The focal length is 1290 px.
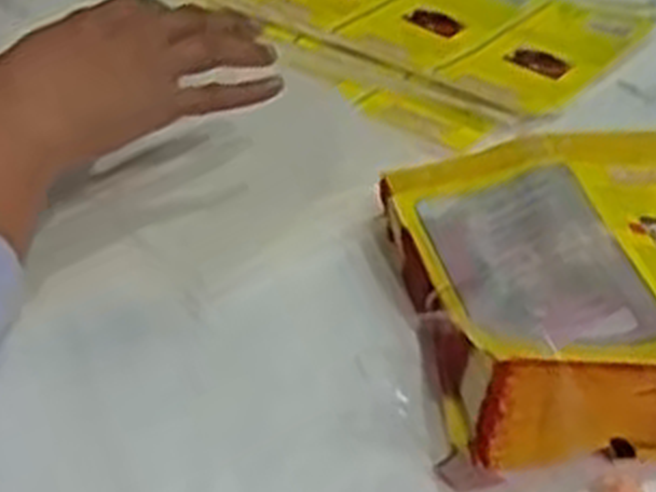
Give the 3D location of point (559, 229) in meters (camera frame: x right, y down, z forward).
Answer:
(0.109, -0.007, 0.601)

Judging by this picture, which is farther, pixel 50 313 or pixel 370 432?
pixel 50 313

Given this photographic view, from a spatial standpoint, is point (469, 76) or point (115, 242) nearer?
point (115, 242)

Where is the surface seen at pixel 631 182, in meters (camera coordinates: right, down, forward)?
(0.153, -0.032, 0.644)

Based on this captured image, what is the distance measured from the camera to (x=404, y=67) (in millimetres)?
801

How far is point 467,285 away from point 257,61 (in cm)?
18.7

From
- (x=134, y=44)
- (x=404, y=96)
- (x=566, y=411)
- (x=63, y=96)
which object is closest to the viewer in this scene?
(x=566, y=411)

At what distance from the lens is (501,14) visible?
2.771ft

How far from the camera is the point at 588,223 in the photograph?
0.597 meters

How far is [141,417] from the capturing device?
1.869ft

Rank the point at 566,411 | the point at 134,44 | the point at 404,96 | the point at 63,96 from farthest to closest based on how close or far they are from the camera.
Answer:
the point at 404,96 > the point at 134,44 > the point at 63,96 > the point at 566,411

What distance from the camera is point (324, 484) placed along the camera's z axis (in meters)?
0.538

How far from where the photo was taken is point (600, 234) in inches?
23.18

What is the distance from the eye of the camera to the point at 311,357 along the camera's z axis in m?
0.589

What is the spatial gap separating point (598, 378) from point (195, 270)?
0.223 metres

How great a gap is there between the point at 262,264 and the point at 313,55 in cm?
20.9

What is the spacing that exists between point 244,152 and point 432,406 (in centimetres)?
21.1

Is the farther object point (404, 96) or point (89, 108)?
point (404, 96)

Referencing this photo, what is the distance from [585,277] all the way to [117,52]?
0.246m

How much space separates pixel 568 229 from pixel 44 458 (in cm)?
25.4

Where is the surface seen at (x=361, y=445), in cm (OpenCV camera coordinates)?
(1.4, 8.5, 55.4)

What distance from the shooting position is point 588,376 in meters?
0.522

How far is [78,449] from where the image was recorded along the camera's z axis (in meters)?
0.554
